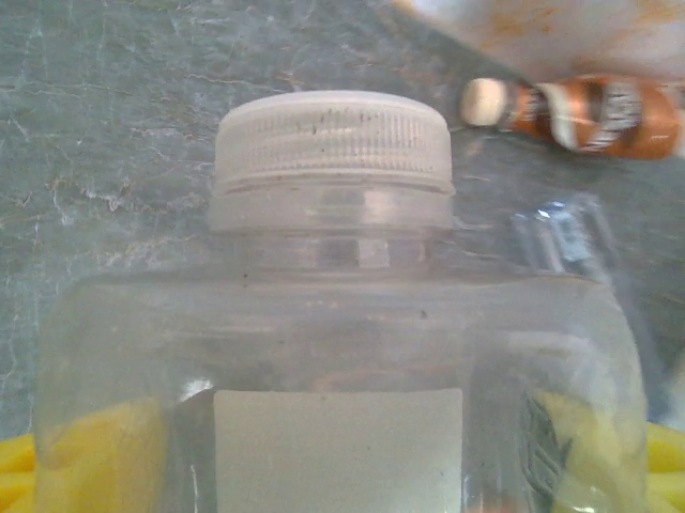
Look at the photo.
In reality, the white cap at (x=484, y=100) is 32 mm wide.
The real-world distance between the brown bottle at (x=600, y=114) and the white cap at (x=484, y=100) is approximately 82 mm.
Relative to the camera, the brown bottle at (x=600, y=114) sits at a depth of 292 mm.
In camera coordinates, the white cap at (x=484, y=100) has a depth of 293 mm.
